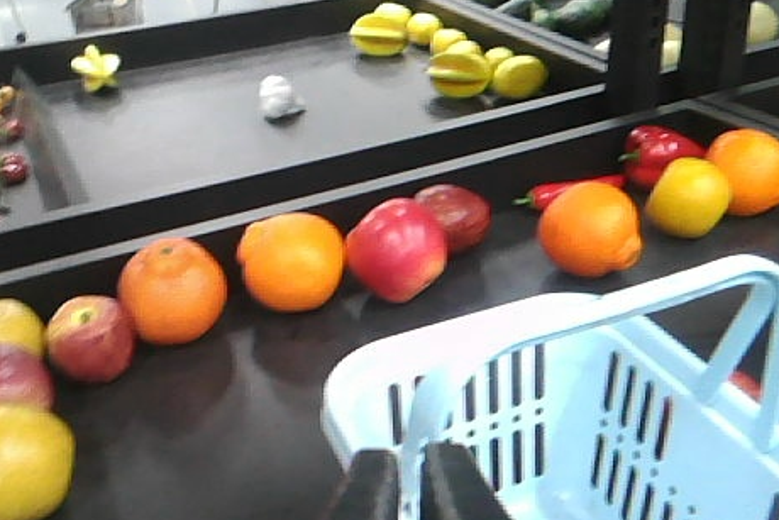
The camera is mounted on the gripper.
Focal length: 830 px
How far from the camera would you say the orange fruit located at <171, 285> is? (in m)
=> 0.710 metres
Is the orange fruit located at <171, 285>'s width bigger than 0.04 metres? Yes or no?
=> Yes
